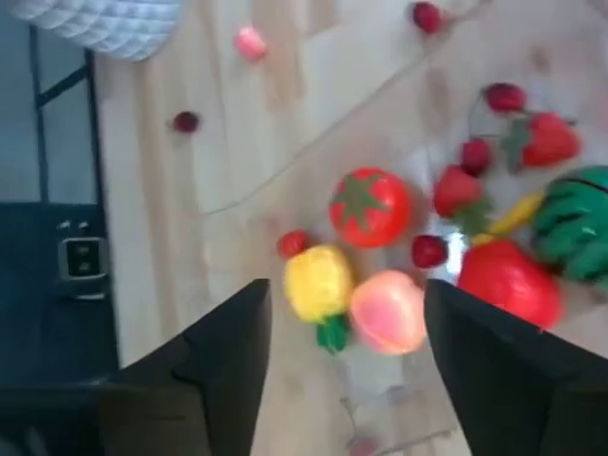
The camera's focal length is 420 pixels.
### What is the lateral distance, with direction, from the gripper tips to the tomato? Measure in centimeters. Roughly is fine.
right: 2 cm

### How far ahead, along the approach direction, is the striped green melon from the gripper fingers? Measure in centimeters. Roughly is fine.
around 8 cm

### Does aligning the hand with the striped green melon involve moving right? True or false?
true

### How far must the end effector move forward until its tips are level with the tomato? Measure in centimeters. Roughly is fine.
around 15 cm

